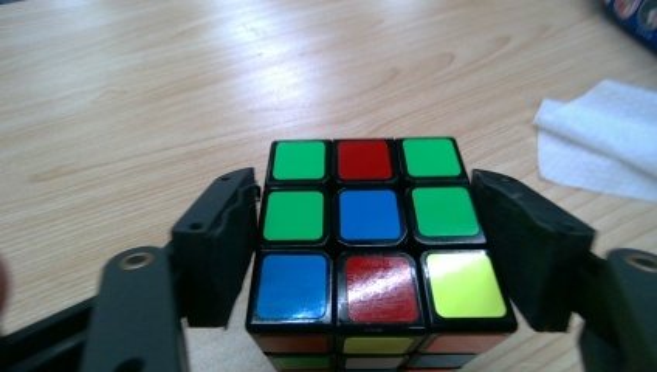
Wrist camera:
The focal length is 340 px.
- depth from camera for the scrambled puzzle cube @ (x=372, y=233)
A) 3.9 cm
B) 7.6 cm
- B)
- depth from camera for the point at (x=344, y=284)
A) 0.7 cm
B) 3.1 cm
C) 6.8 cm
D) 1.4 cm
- C)
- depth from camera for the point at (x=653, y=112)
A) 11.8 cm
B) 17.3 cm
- B)
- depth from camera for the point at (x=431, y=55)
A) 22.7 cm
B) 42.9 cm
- A)
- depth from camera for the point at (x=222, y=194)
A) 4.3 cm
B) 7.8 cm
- B)
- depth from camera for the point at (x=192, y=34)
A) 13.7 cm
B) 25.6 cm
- B)
